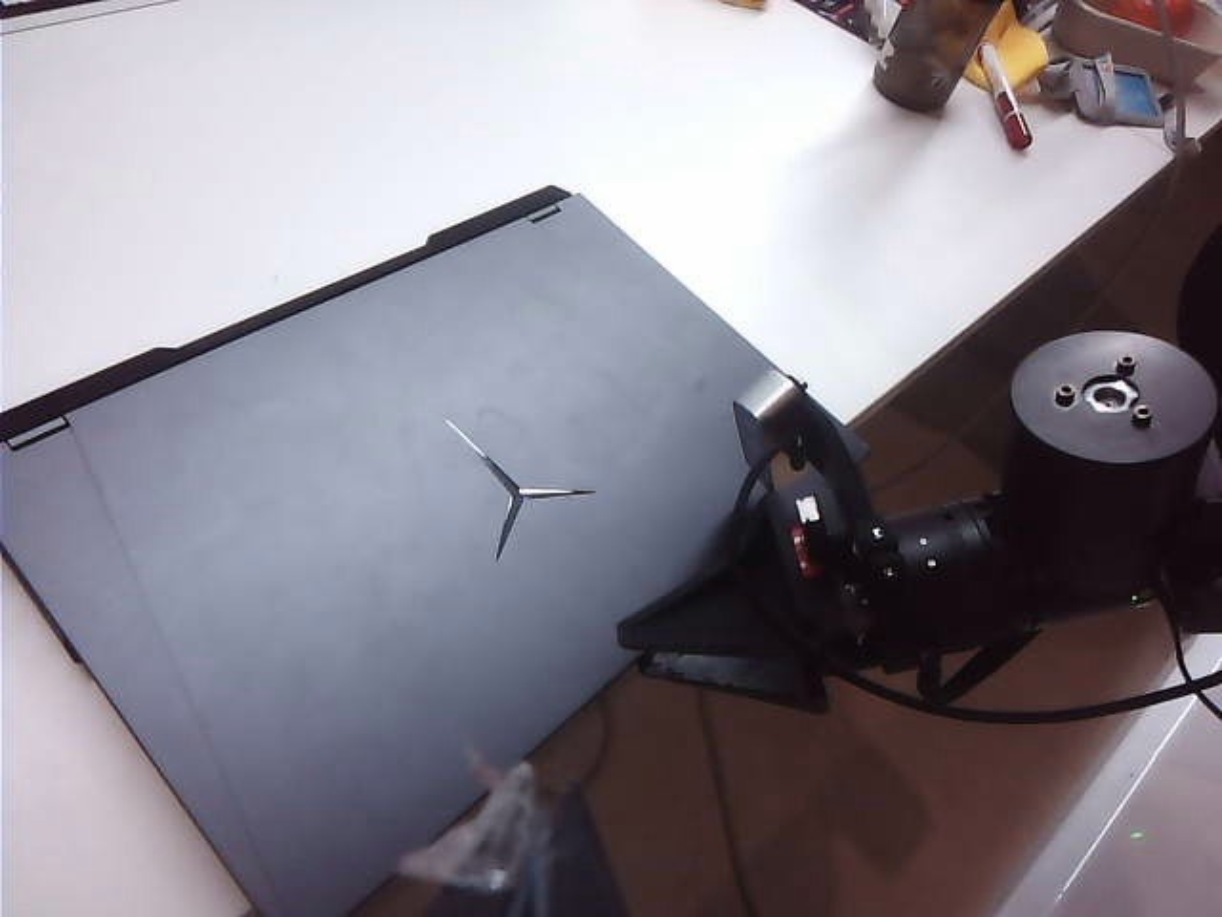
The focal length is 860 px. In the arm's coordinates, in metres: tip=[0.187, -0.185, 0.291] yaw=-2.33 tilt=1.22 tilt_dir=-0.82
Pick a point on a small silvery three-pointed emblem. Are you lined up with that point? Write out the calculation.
Small silvery three-pointed emblem: at (520, 495)
Where the gripper would land if it went straight down: below the picture
Offset right in the picture: about -0.005 m
Offset up in the picture: about 0.223 m
Picture right, in the arm's axes = (cos(yaw), sin(yaw)) = (cos(-2.33), sin(-2.33)) = (-0.688, -0.725)
Picture up, in the arm's axes = (-sin(yaw), cos(yaw)) = (0.725, -0.688)
Move = offset right * picture right + offset up * picture up = -0.005 * (-0.688, -0.725) + 0.223 * (0.725, -0.688) = (0.165, -0.150) m
New position = tip + move = (0.187, -0.185) + (0.165, -0.150) = (0.352, -0.335) m
Length of the move = sqrt(0.165^2 + (-0.150)^2) = 0.223 m
Lined up (within 0.02 m)? 0.223 >= 0.02, so no
